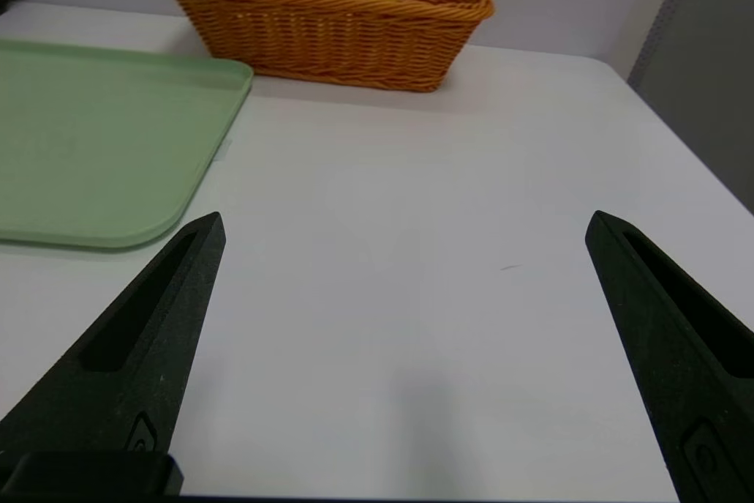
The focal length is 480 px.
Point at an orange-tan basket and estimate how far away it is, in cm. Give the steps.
Position in the image: (318, 33)
Edges: (200, 36), (469, 36)
Span in the image = 469 - 200 = 269 px
Physical span ≈ 24.3 cm
Depth = focal length * physical span / span in the image = 480 * 24.3 / 269 = 43.4 cm
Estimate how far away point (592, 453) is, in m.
0.20
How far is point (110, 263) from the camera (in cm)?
26.0
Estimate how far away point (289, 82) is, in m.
0.46
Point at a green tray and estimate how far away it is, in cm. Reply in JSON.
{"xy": [55, 139], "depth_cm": 34.5}
